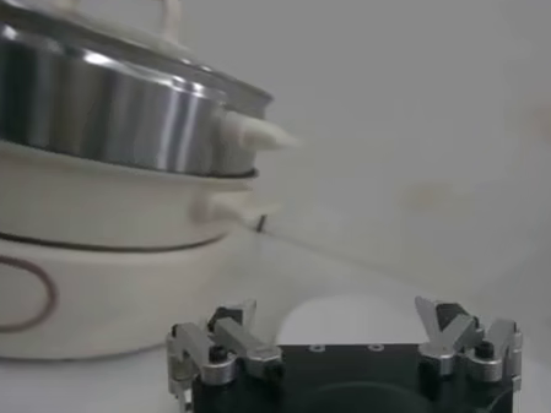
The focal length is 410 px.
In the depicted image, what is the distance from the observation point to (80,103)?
0.25 metres

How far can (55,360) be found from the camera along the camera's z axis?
0.30 metres

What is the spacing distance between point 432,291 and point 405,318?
7.03 inches

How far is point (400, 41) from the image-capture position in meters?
0.64

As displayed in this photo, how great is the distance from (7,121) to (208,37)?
55.2 cm

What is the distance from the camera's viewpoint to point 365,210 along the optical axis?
67.7 cm

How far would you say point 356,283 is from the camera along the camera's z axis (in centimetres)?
58.5

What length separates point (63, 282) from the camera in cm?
26.1

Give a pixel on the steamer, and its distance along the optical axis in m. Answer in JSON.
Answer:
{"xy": [84, 110], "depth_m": 0.248}

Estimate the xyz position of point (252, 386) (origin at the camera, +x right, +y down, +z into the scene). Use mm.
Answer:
(-8, 63, 143)

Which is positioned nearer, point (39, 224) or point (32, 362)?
point (39, 224)

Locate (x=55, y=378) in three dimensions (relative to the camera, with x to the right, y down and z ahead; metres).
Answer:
(-0.146, 0.115, 0.287)

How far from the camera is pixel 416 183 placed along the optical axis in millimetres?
651

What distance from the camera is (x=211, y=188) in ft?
0.97

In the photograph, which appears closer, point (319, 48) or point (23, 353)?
point (23, 353)

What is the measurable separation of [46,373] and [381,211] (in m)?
0.52

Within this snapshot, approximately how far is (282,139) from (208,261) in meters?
0.12

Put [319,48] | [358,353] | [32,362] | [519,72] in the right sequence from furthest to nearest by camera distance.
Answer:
[319,48]
[519,72]
[32,362]
[358,353]
